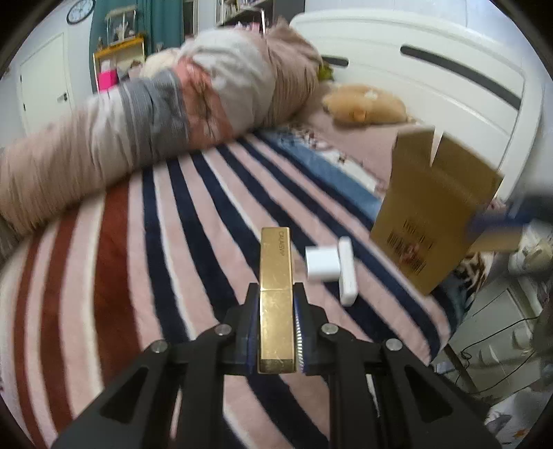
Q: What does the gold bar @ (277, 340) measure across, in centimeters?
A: 1.6 centimeters or so.
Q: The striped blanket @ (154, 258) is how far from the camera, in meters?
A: Looks like 0.279 meters.
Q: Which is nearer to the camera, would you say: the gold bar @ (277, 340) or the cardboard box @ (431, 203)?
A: Looks like the gold bar.
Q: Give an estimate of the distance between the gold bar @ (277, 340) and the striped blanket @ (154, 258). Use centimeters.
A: I'd say 26.3 centimeters.
